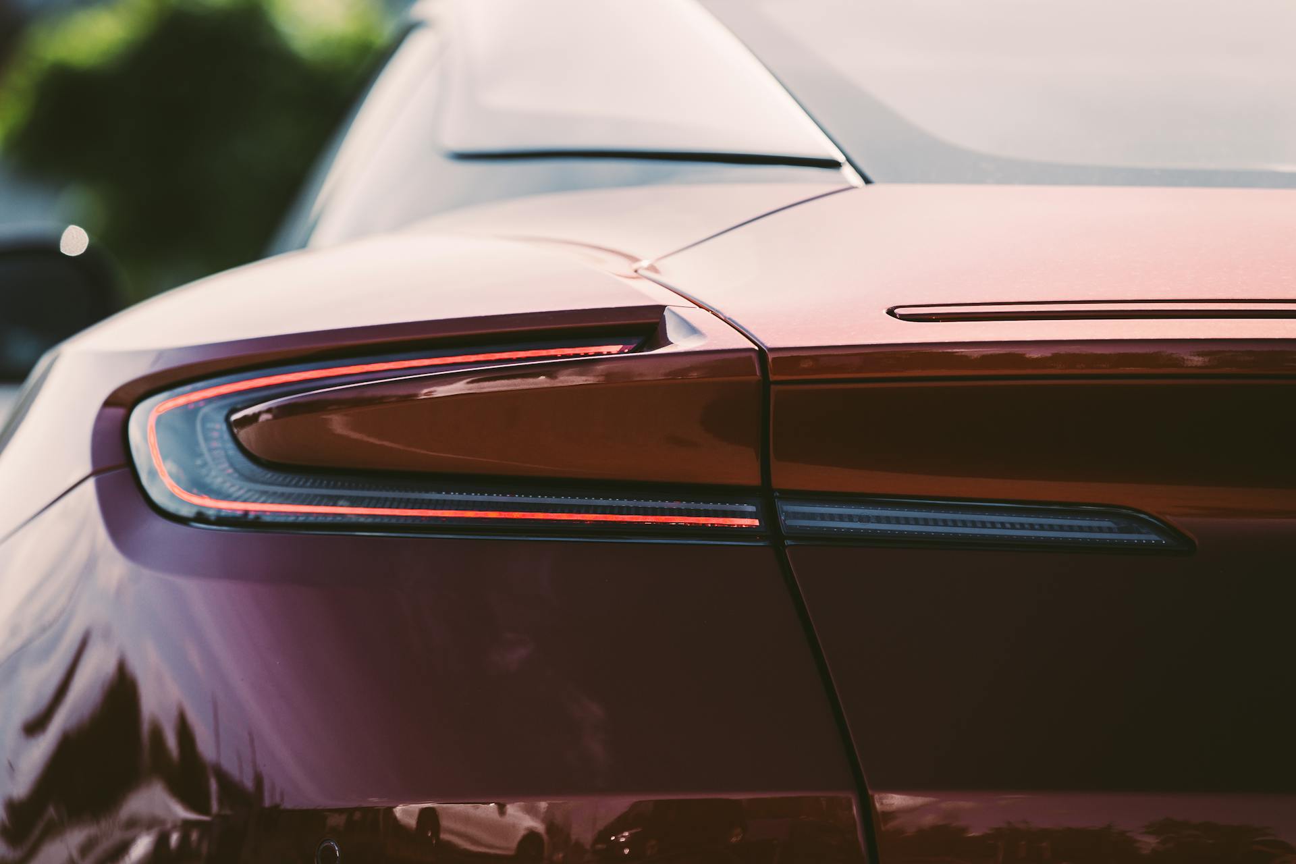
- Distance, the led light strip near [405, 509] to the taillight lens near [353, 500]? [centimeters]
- about 2.9cm
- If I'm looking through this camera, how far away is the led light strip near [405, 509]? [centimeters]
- about 92.3cm
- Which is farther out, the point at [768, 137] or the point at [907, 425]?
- the point at [768, 137]
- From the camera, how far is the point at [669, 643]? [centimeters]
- about 88.2cm
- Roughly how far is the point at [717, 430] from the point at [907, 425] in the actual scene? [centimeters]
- about 10.1cm
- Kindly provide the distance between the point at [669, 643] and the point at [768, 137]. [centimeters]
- about 47.3cm
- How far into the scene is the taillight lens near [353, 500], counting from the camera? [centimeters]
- about 92.6cm
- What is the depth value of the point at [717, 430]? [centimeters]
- about 90.2cm
